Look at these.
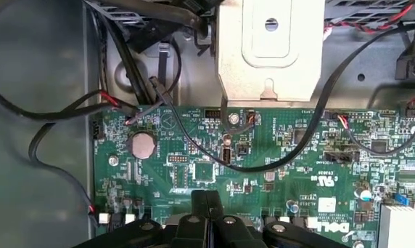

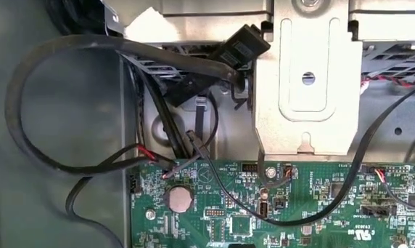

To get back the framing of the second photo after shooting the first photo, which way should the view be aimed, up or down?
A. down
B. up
B.
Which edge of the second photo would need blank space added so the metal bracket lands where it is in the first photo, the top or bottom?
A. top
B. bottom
B.
